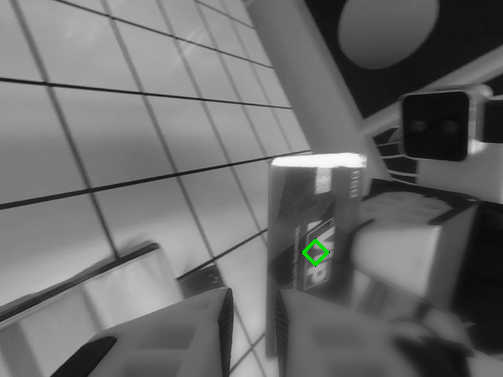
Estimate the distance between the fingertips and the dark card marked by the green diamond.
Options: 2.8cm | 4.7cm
4.7cm
